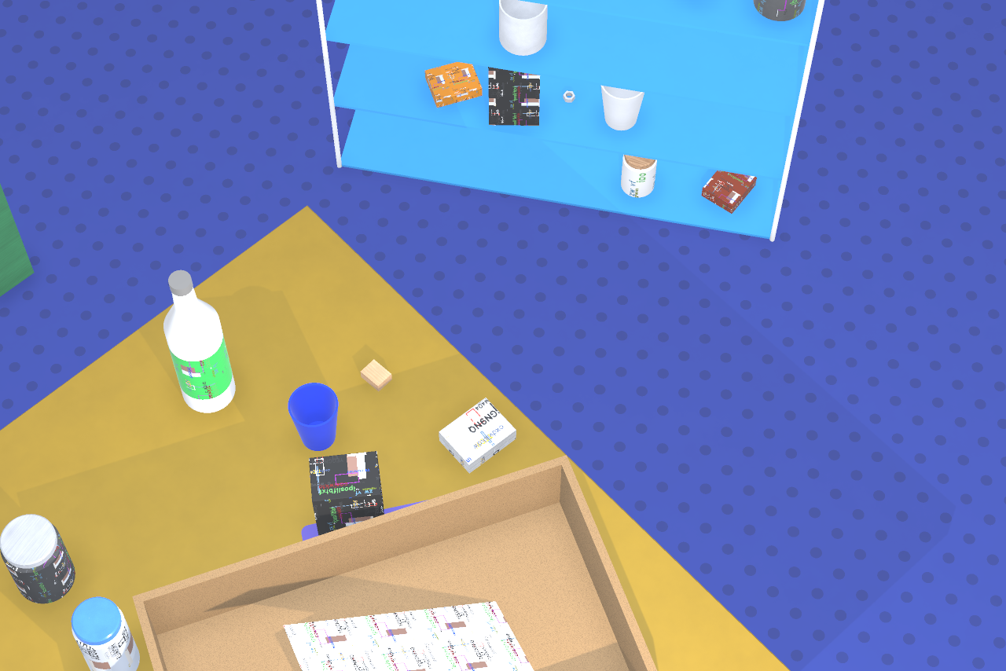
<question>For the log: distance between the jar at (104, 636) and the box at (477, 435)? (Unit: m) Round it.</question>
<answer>about 0.6 meters</answer>
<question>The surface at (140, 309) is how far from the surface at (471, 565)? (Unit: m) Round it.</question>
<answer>about 1.3 meters</answer>
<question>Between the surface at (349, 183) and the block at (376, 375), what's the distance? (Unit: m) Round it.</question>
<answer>about 1.1 meters</answer>
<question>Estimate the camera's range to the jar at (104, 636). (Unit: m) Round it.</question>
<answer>about 2.6 meters</answer>
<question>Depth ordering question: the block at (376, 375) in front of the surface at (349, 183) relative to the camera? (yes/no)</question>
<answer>yes</answer>
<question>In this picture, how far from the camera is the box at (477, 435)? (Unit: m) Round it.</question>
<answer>about 2.9 meters</answer>
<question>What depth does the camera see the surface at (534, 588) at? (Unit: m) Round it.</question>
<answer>about 2.8 meters</answer>
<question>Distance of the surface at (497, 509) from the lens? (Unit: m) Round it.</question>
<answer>about 2.8 meters</answer>
